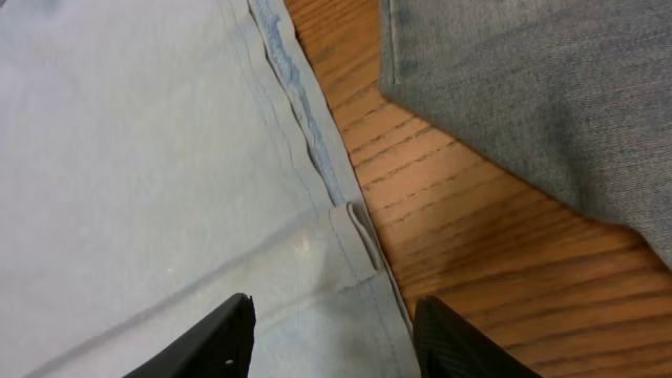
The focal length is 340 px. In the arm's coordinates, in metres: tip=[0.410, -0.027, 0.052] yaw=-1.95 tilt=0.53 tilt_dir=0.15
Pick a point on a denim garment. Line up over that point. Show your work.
Denim garment: pixel (525, 85)
Spot straight below the gripper: (371, 268)
Error right in the picture ≈ 0.059 m
Error up in the picture ≈ 0.072 m
Picture right, in the arm's axes = (cos(yaw), sin(yaw)) = (cos(-1.95), sin(-1.95)) = (-0.370, -0.929)
Picture up, in the arm's axes = (-sin(yaw), cos(yaw)) = (0.929, -0.370)
Move = error right * picture right + error up * picture up = 0.059 * (-0.370, -0.929) + 0.072 * (0.929, -0.370) = (0.045, -0.081) m
New position = tip + move = (0.410, -0.027) + (0.045, -0.081) = (0.455, -0.108) m
Length of the move = sqrt(0.045^2 + (-0.081)^2) = 0.093 m
Already lined up (within 0.02 m)? 0.093 >= 0.02, so no
